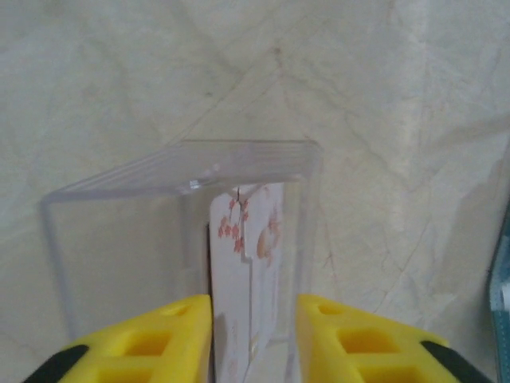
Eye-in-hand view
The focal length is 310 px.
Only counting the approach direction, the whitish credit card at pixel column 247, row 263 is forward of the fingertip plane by 2.2 centimeters.
